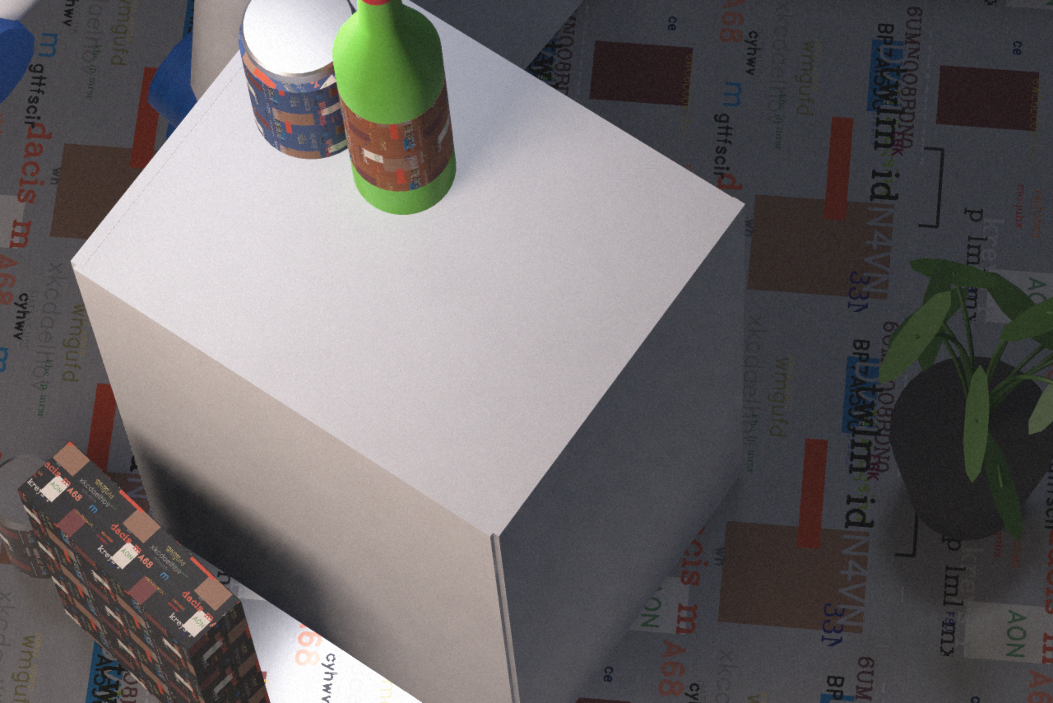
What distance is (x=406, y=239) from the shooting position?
10.603ft

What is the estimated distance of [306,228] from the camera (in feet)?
10.625

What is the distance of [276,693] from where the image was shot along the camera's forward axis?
3.659 m

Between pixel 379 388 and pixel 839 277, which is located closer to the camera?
pixel 379 388

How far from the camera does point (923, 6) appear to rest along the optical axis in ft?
12.742

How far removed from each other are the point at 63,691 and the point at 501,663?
1.484 ft

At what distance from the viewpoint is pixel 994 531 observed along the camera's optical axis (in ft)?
12.056

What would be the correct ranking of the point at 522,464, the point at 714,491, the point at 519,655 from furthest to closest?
the point at 714,491 → the point at 519,655 → the point at 522,464

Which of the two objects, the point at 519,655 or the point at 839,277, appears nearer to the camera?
the point at 519,655

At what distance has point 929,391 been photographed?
11.845 ft

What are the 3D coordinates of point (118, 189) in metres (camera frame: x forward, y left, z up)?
(3.845, 0.353, 0.140)

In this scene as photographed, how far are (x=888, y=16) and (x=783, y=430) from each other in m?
0.400

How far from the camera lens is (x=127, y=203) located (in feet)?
10.668

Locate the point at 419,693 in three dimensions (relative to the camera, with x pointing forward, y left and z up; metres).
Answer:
(3.630, 0.087, -0.279)

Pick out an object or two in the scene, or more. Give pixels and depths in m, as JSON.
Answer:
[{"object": "box", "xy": [139, 588], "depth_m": 3.399}]

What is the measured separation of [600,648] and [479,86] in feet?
1.832

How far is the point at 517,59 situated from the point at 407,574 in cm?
64.8

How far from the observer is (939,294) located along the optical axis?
3355 millimetres
